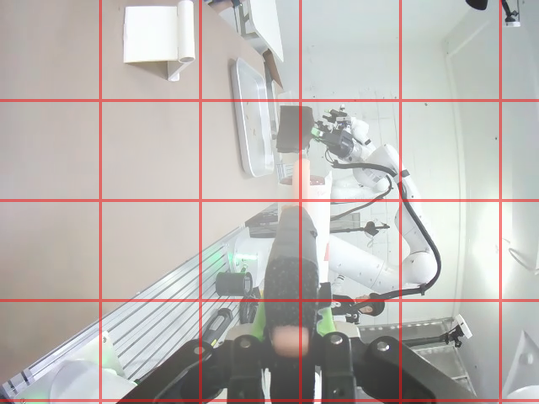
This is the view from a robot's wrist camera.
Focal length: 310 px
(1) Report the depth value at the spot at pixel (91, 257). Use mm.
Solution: 322
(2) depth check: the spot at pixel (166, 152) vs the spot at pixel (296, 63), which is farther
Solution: spot at pixel (296, 63)
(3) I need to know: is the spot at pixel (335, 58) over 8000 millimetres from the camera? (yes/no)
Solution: No
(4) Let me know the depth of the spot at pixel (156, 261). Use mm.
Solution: 450
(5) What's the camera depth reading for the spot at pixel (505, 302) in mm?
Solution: 2363
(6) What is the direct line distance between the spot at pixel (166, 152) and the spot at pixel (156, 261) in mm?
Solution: 185
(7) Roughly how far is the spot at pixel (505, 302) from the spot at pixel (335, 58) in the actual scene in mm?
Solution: 3614
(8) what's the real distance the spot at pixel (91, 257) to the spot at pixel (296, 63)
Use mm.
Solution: 4162
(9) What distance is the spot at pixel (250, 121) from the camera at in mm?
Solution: 947
